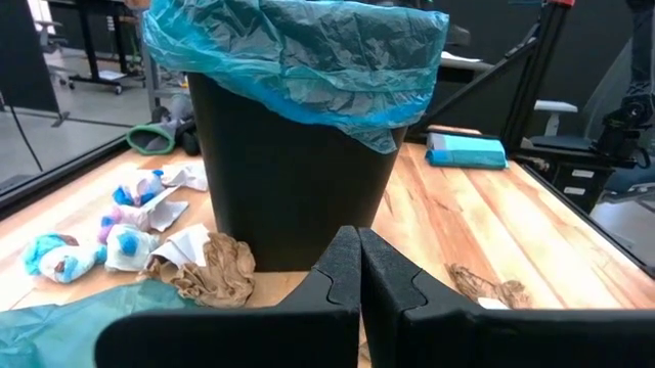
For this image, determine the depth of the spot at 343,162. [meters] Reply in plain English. The distance from the camera to the spot at 343,162 is 0.217 m.
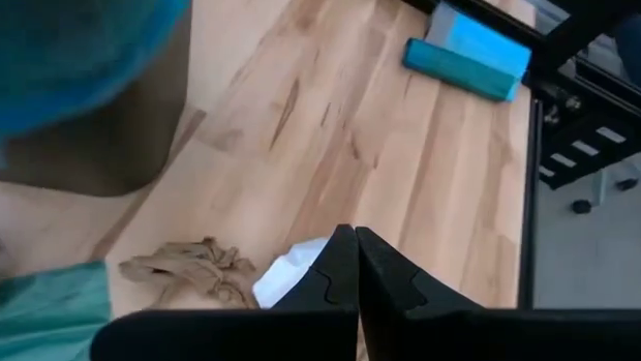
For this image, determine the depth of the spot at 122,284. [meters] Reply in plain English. The distance from the camera to the spot at 122,284 is 0.249 m.
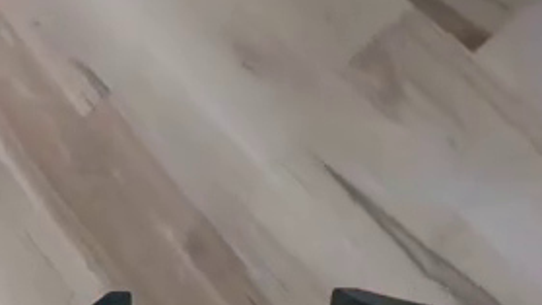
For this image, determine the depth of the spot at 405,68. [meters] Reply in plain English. The distance from the camera to the spot at 405,68 is 0.262 m.
